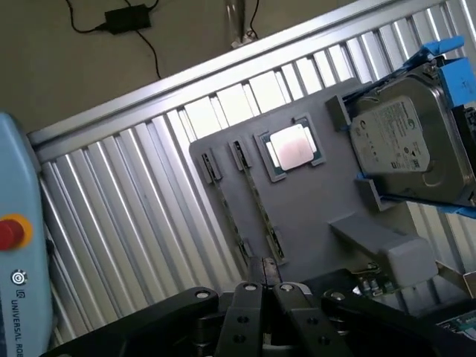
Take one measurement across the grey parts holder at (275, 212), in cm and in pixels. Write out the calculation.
Actual size ≈ 17.0 cm
Edges: (221, 226), (359, 170)
Size in the image = √((359 - 221)² + (226 - 170)²) = 149 px
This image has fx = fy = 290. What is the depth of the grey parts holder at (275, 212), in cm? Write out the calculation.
Depth = focal length · actual size / size in the image = 290 · 17.0 / 149 = 33.1 cm
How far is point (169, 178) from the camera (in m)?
0.343
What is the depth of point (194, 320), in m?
0.097
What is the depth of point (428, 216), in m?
0.342
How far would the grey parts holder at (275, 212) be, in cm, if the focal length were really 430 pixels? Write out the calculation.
Depth = focal length · actual size / size in the image = 430 · 17.0 / 149 = 49.1 cm
